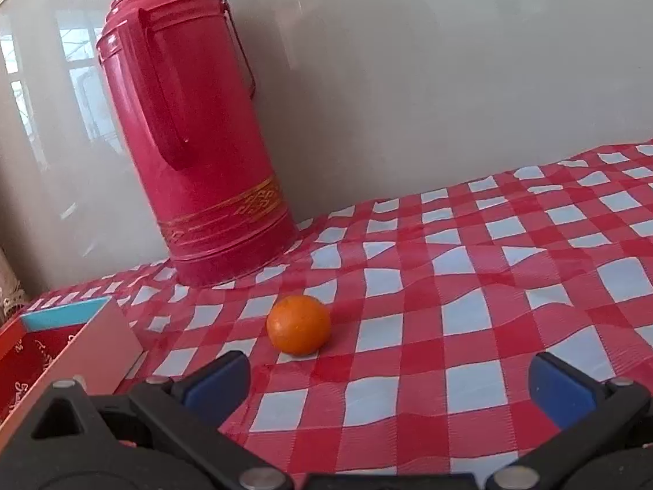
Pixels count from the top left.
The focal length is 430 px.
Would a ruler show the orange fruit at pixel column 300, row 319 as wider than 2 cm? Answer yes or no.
Yes.
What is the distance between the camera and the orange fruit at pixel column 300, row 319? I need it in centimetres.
About 26 cm.
